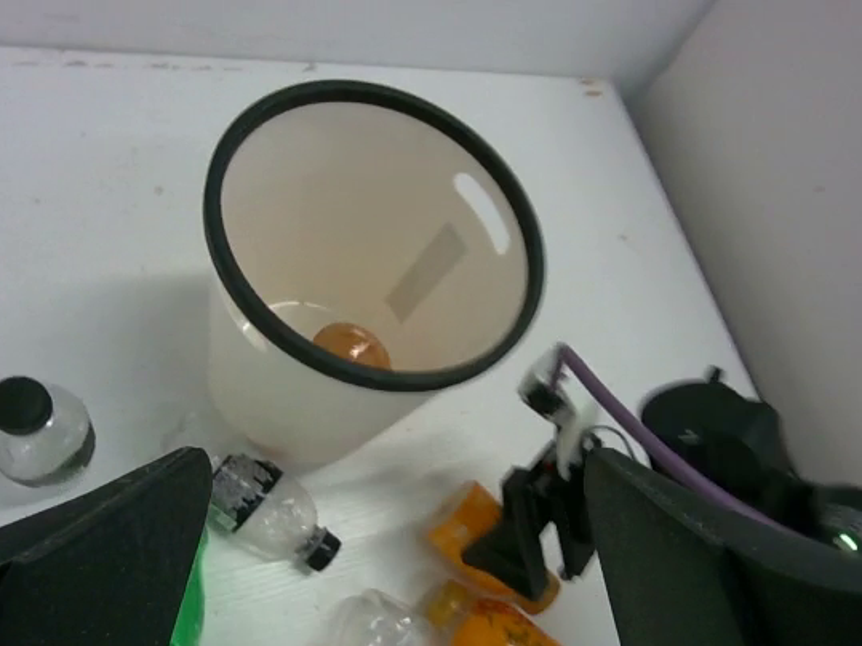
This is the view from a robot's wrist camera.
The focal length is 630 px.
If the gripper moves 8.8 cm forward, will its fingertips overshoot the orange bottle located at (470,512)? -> No
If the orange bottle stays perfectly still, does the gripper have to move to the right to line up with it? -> Yes
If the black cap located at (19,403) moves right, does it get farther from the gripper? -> No
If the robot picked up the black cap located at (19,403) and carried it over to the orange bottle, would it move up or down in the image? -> Down
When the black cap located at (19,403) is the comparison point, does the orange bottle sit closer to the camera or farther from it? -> Farther
